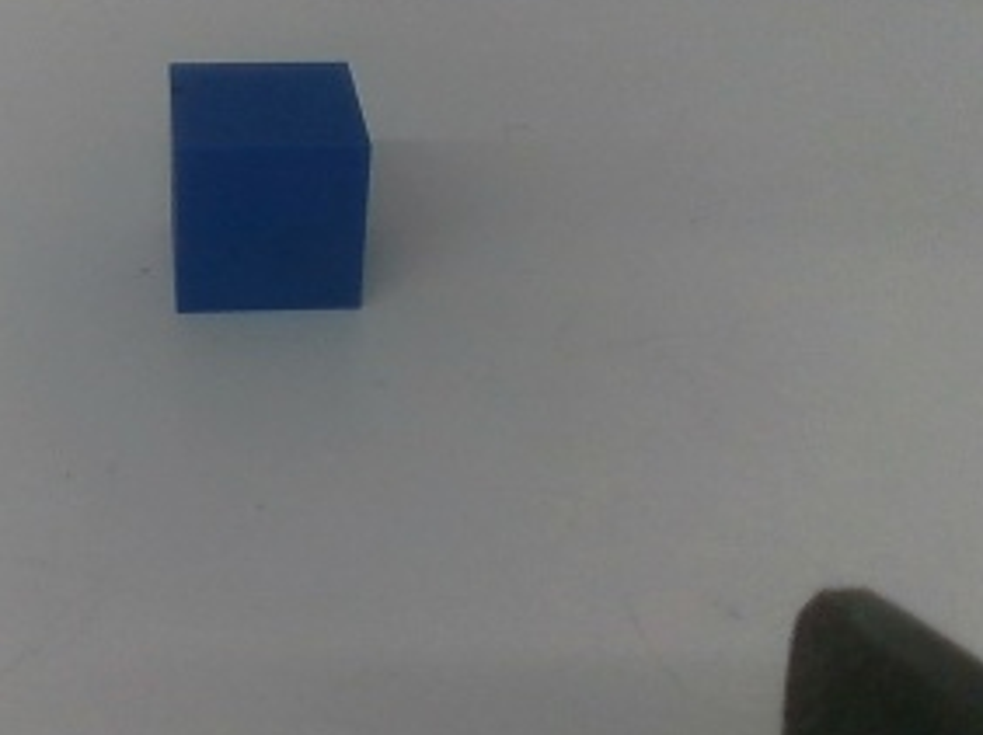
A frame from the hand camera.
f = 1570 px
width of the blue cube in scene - 0.051 metres.
